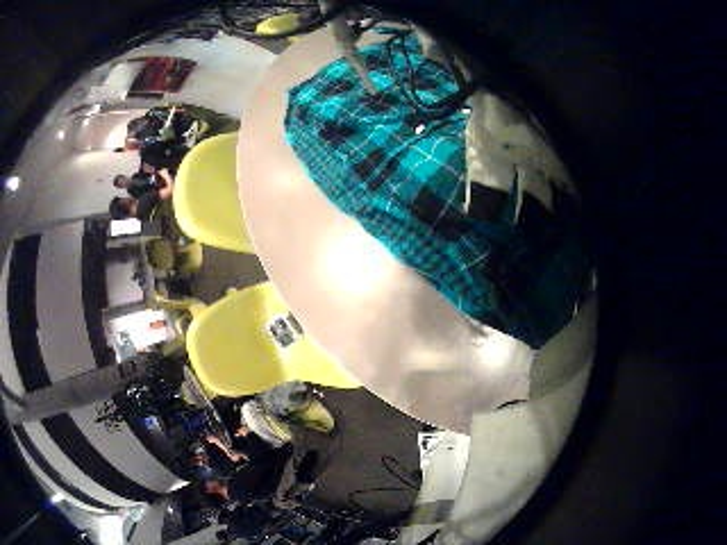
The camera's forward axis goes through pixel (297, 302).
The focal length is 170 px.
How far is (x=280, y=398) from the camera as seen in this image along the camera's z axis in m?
1.132

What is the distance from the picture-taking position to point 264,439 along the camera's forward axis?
39.57 inches

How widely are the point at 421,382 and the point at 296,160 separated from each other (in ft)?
1.162

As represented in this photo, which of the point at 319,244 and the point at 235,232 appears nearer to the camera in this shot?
the point at 319,244

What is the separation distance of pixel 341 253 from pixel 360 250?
24mm

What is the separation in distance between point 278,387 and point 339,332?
1127 millimetres

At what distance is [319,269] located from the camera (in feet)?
0.758

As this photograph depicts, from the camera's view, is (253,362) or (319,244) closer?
(319,244)

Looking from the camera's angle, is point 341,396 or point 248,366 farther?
point 341,396

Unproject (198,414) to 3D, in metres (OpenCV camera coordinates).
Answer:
(-0.873, 1.014, 1.224)

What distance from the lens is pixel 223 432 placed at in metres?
1.173

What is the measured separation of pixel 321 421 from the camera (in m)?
1.314

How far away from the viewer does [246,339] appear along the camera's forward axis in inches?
30.66

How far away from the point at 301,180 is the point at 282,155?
0.071 metres

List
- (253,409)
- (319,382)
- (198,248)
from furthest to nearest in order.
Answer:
(198,248) > (253,409) > (319,382)

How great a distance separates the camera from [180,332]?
253.5 cm

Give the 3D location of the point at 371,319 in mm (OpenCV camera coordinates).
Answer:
(92, 21, 197)

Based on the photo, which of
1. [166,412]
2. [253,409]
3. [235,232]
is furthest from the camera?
[166,412]

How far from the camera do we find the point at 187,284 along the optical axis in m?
3.114

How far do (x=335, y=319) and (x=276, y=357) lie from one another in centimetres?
66.1

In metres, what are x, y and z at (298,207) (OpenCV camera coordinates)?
(0.004, -0.139, 0.231)

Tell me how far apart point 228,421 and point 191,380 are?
553 millimetres

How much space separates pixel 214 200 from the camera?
16.68 inches
